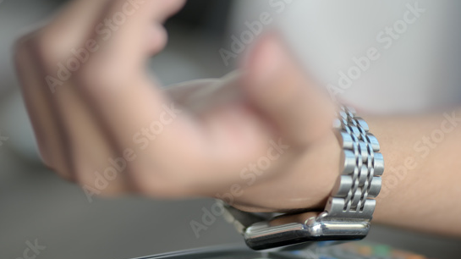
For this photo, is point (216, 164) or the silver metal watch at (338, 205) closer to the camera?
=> point (216, 164)
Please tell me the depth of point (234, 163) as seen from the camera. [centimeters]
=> 32.9 centimeters
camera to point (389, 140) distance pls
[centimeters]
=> 41.4 centimeters
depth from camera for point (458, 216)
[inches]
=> 18.3 inches
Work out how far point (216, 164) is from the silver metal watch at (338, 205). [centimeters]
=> 7.2 centimeters
